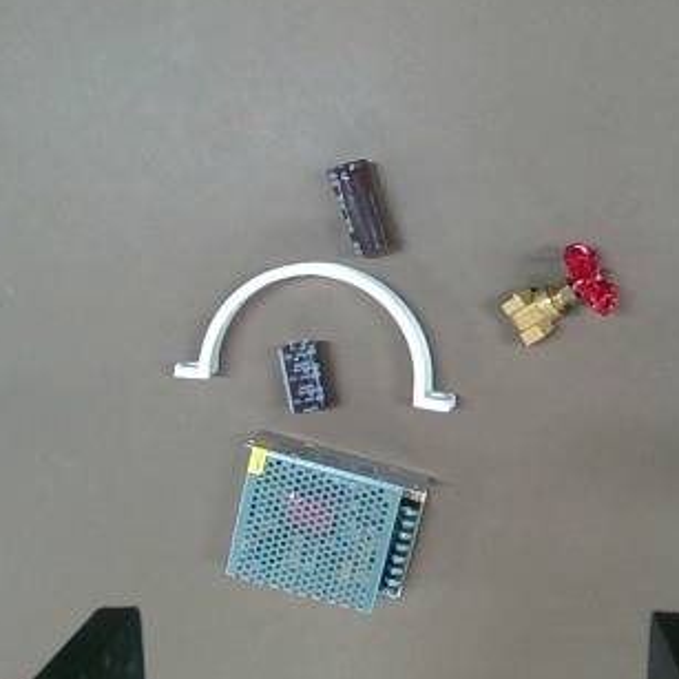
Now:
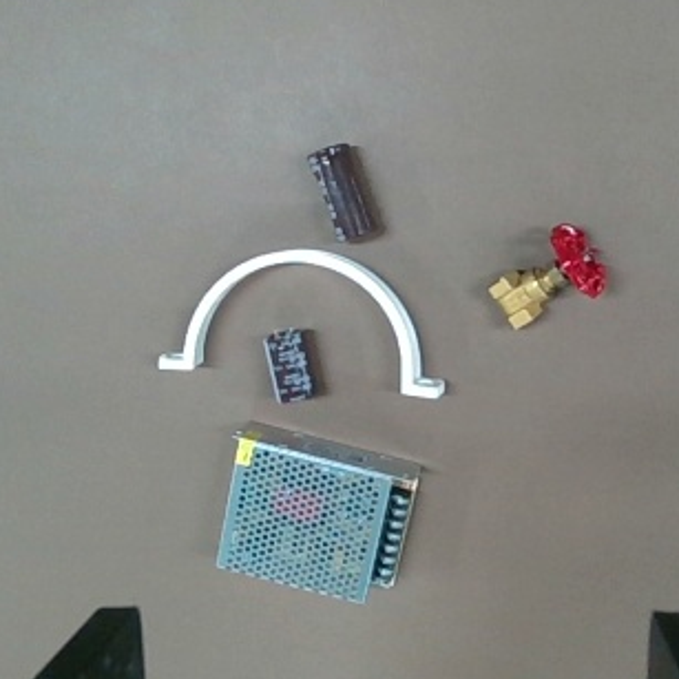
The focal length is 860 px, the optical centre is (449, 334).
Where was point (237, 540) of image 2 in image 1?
[247, 548]
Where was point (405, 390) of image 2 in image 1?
[417, 403]
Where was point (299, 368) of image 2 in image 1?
[313, 379]
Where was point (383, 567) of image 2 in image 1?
[391, 577]
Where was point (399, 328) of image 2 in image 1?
[412, 342]
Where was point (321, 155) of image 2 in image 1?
[341, 171]
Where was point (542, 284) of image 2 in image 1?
[555, 301]
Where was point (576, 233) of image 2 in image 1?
[588, 252]
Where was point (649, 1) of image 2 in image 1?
[664, 28]
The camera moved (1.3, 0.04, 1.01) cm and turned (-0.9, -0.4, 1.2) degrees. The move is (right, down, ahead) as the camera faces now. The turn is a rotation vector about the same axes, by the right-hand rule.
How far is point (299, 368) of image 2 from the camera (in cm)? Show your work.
Same point in image 1: (313, 379)
Lens distortion: small
Corrected for the turn = (313, 379) rotated by (0.9, 0.4, -1.2) degrees = (320, 368)
Disparity in x = 320 - 299 = 21 px
Pixels from centre = 320 - 449 = -129 px
Depth = (focal length * move right - pixels from centre * move ahead) / disparity = (860 * 1.3 - (-129) * 1.01) / 21 = (1118 - (-130.29)) / 21 = 1248.29 / 21 = 59.4 cm
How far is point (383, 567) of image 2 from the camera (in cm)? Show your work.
Same point in image 1: (391, 577)
Lens distortion: small
Corrected for the turn = (391, 577) rotated by (0.9, 0.4, -1.2) degrees = (402, 563)
Disparity in x = 402 - 383 = 19 px
Pixels from centre = 402 - 449 = -47 px
Depth = (focal length * move right - pixels from centre * move ahead) / disparity = (860 * 1.3 - (-47) * 1.01) / 19 = (1118 - (-47.47)) / 19 = 1165.47 / 19 = 61.3 cm
